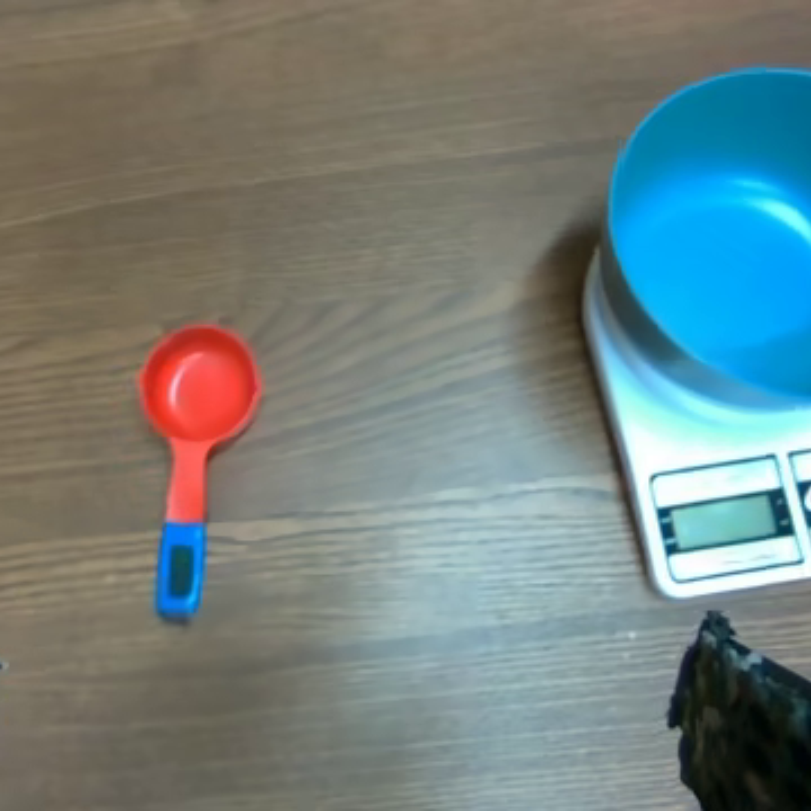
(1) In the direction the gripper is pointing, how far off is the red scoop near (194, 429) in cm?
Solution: Around 27.8 centimetres.
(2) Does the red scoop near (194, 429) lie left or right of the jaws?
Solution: Left.
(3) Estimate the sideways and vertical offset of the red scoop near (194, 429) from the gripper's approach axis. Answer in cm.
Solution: Left by 7.6 centimetres / down by 11.2 centimetres.
